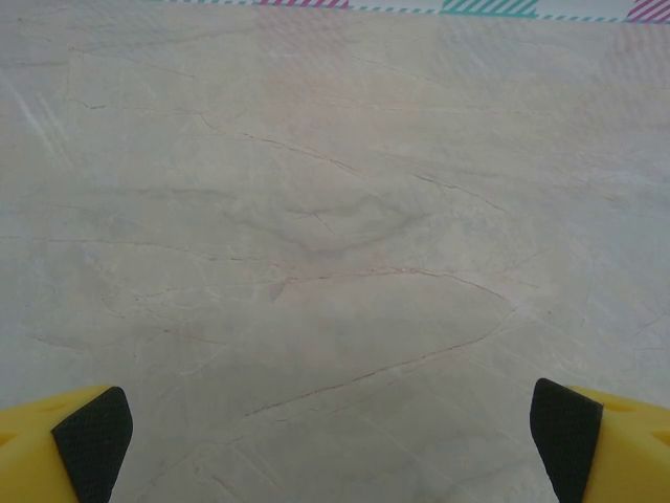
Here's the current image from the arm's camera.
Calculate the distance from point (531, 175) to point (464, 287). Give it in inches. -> about 3.7 in
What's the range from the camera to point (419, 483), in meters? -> about 0.134 m
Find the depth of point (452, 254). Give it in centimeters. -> about 19.3 cm
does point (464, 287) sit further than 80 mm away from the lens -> yes
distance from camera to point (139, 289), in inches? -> about 6.9 in
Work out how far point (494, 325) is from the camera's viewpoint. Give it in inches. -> about 6.7 in
